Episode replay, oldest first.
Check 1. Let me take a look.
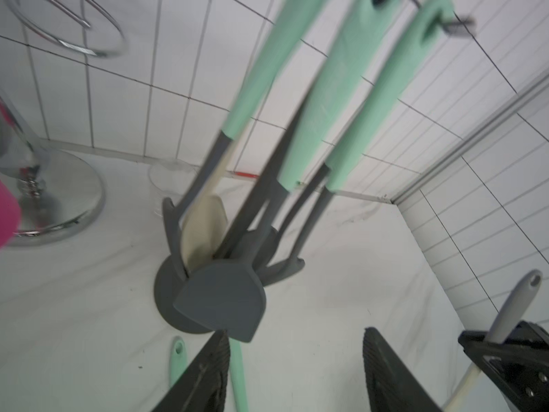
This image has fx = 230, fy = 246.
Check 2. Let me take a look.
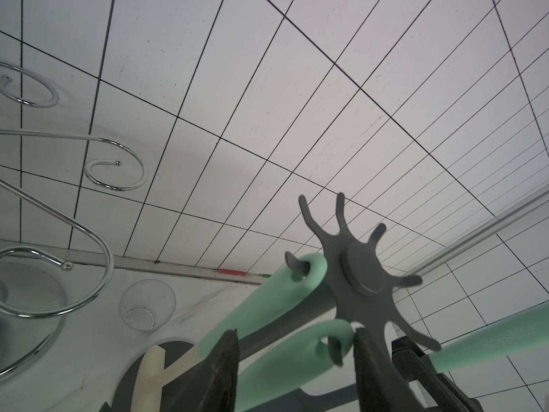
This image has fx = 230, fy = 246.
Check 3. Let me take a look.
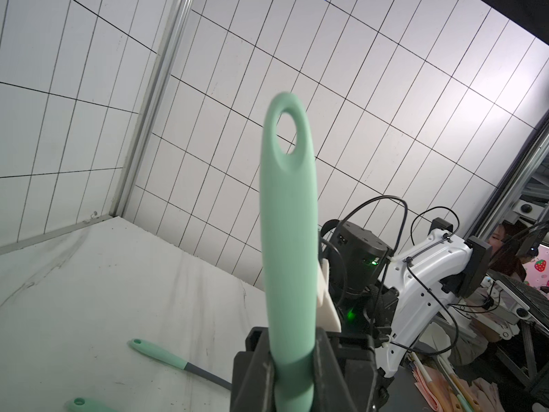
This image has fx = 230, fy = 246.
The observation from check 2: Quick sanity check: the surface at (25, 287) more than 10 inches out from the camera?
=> yes
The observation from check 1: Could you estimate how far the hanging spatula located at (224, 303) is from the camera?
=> Around 9.9 inches.
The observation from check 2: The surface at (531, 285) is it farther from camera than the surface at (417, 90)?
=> yes
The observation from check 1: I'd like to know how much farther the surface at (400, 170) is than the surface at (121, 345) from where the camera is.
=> 16.6 inches more distance.
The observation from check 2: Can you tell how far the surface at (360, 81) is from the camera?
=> It's roughly 12.2 inches from the lens.
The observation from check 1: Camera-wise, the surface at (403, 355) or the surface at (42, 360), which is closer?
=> That would be the surface at (42, 360).
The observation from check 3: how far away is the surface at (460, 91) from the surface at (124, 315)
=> Close to 36.3 inches.
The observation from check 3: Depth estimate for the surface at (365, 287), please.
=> I'd estimate 10.6 inches.
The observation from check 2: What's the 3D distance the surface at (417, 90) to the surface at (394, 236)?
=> Just about 15.0 inches.
